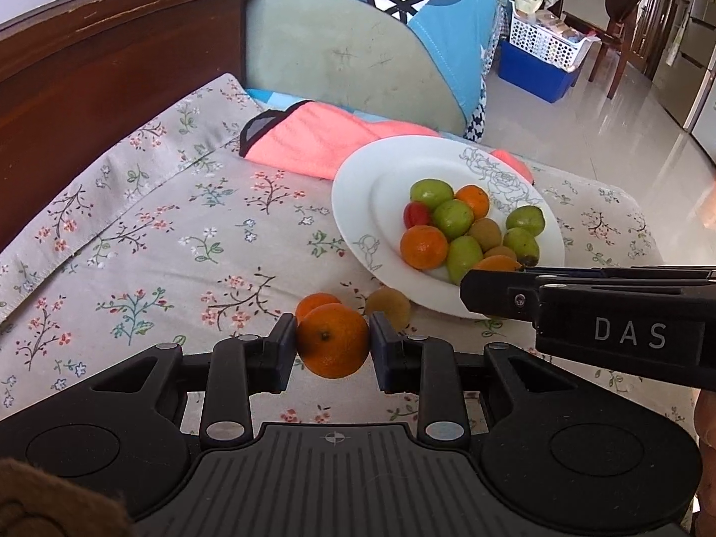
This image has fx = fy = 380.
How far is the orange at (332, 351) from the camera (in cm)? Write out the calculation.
Physical size ≈ 2.9 cm
Opposite edges: (332, 303), (332, 378)
Size in pixels = 378 - 303 = 75 px
Distance = focal length * physical size / size in pixels = 380 * 2.9 / 75 = 14.7 cm
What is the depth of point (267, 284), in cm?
24.5
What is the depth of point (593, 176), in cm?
106.1
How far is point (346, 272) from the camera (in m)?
0.258
